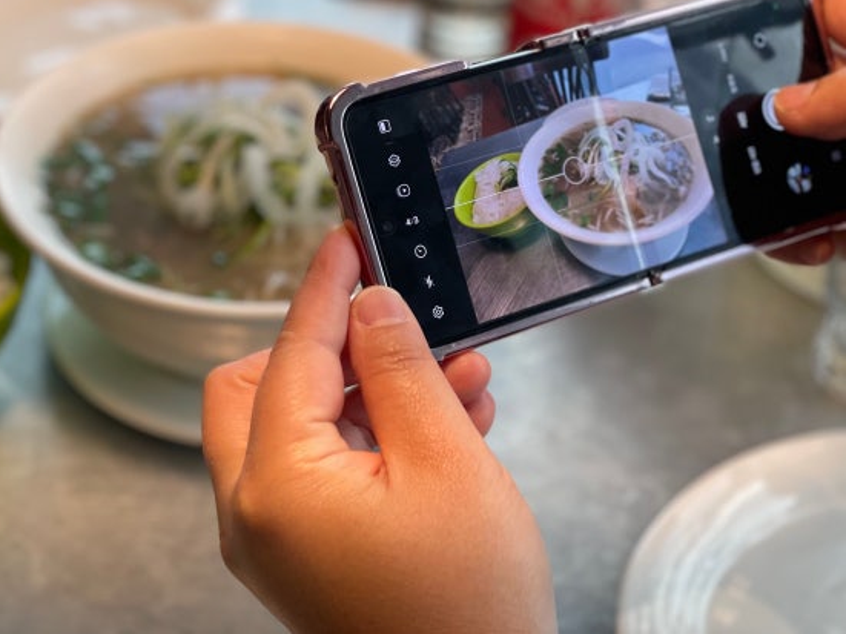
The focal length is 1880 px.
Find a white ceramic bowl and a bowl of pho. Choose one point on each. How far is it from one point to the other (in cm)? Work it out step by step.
White ceramic bowl: at (111, 80), depth: about 97.7 cm
Bowl of pho: at (181, 181), depth: about 90.7 cm
Gap across the image: about 6.7 cm
Depth gap = 97.7 - 90.7 = 7.0 cm
Distance = sqrt(gap across the image^2 + depth gap^2) = sqrt(6.7^2 + 7.0^2) = 9.7 cm
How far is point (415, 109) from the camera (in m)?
0.702
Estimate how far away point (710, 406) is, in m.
0.888
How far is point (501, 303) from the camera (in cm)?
71.0
